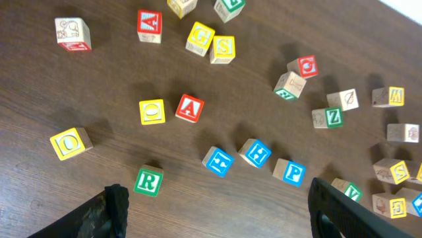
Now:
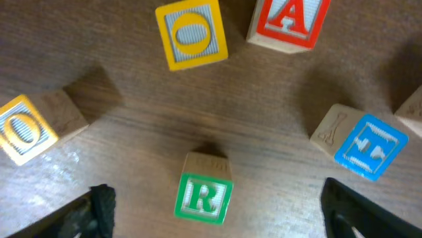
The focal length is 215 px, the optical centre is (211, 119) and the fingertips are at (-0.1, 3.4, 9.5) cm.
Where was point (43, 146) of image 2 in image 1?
[76, 152]
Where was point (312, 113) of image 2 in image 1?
[203, 149]
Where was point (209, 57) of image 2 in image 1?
[157, 120]
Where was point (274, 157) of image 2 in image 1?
[185, 170]
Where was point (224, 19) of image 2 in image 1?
[166, 105]
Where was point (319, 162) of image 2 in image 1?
[206, 174]
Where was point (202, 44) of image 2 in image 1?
[155, 116]
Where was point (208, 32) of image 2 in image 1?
[158, 112]
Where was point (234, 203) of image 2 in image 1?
[164, 195]
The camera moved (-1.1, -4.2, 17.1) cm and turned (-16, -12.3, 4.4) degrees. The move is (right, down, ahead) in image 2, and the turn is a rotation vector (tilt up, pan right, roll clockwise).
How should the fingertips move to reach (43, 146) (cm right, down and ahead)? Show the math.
Same point in image 1: (76, 152)
Lens distortion: small
With the camera's turn undone = (76, 152) rotated by (16, 12.3, -4.4) degrees = (135, 99)
Shift in x = 135 - 43 = 92 px
Pixels from centre = 135 - 211 = -76 px
Depth = (focal length * move right - pixels from centre * move ahead) / shift = (215 * (-1.1) - (-76) * 17.1) / 92 = (-236.5 - (-1299.6)) / 92 = 1063.1 / 92 = 11.6 cm
Right of the camera = (x - centre x) * depth / focal length = (43 - 211) * 11.6 / 215 = -9.1 cm
Down from the camera = (y - centre y) * depth / focal length = (146 - 119) * 11.6 / 215 = 1.5 cm
Offset = (right, down, depth) - fingertips = (-9.1, 1.5, 11.6) - (-0.1, 3.4, 9.5) = (-9.0, -1.9, 2.1) cm
Between the fingers? no
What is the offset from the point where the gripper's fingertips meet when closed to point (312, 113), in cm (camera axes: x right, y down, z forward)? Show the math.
Same point in image 1: (203, 149)
Lens distortion: small
With the camera's turn undone = (203, 149) rotated by (16, 12.3, -4.4) degrees = (250, 87)
Shift in x = 250 - 312 = -62 px
Pixels from centre = 250 - 211 = 39 px
Depth = (focal length * move right - pixels from centre * move ahead) / shift = (215 * (-1.1) - 39 * 17.1) / (-62) = (-236.5 - 666.9) / (-62) = -903.4 / (-62) = 14.6 cm
Right of the camera = (x - centre x) * depth / focal length = (312 - 211) * 14.6 / 215 = 6.9 cm
Down from the camera = (y - centre y) * depth / focal length = (113 - 119) * 14.6 / 215 = -0.4 cm
Offset = (right, down, depth) - fingertips = (6.9, -0.4, 14.6) - (-0.1, 3.4, 9.5) = (7.0, -3.8, 5.1) cm
Between the fingers? no
